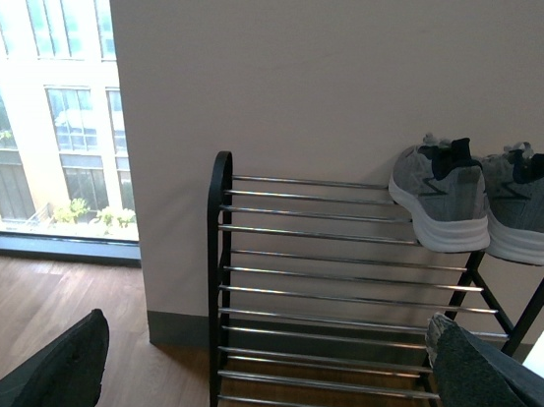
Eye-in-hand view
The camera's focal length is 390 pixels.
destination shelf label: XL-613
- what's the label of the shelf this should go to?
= it should go to the shelf labeled XL-613.
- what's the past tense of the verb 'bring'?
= the past tense of 'bring' is 'brought'.
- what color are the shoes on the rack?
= grey with white soles
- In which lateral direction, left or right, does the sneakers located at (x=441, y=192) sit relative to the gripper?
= right
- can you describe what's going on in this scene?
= a metal rack with several rows of bars stands against a plain wall, with a pair of shoes sitting at the top right. there's a wood-look floor, and a window on the left looks out at a building. dark gripper fingers poke in at the bottom corners.
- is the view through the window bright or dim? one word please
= bright
